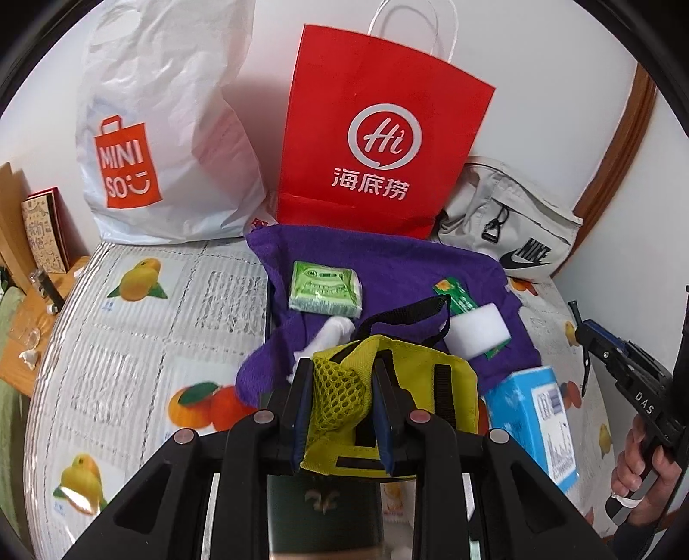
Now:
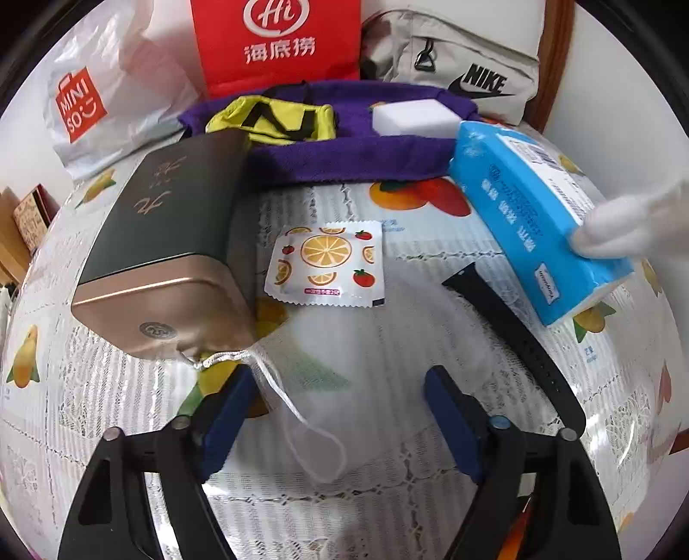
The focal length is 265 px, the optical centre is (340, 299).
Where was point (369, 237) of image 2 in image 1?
hidden
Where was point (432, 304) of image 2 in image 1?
hidden
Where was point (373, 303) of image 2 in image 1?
hidden
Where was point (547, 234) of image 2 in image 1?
hidden
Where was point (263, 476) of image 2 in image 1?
out of view
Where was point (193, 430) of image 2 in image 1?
on the gripper
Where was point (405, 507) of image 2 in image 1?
out of view
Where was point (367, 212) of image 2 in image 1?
hidden
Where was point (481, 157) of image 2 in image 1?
[513, 410]
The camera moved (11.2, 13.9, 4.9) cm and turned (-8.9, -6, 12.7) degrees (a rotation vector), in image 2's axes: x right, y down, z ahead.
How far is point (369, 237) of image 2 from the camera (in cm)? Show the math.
Same point in image 1: hidden, so can't triangulate
Depth ≈ 16.3 cm
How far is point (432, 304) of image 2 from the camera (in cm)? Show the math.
Same point in image 1: hidden, so can't triangulate
Depth ≈ 14.0 cm
